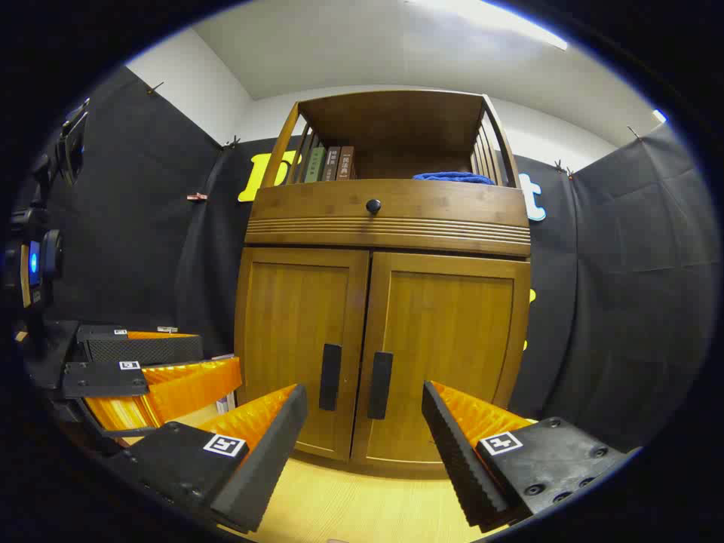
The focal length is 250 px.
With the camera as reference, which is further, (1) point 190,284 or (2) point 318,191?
(1) point 190,284

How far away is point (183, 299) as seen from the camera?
79.7cm

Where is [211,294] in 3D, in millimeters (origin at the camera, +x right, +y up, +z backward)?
(-570, -95, -793)

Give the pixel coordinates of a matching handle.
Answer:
[379,385]

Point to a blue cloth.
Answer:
(453,176)

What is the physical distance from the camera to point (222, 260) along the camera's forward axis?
822 millimetres

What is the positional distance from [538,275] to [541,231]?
266mm

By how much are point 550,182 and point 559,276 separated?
2.159ft

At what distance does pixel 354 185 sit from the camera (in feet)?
1.020

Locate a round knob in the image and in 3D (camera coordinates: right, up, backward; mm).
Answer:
(373, 205), at (14, 91, -286)

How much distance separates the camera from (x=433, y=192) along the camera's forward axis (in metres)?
0.282

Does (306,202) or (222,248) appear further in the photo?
(222,248)

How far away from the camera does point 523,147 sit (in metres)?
1.122

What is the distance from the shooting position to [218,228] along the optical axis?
2.820 feet

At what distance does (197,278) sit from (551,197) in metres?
1.782

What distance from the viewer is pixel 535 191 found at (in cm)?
100.2

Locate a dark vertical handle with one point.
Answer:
(330, 387)

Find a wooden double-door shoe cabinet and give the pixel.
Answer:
(384, 302)

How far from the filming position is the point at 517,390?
2.537 ft

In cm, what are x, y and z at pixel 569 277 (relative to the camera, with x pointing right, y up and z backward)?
(100.3, -2.7, -86.5)

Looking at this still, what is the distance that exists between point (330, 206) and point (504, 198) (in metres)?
0.228
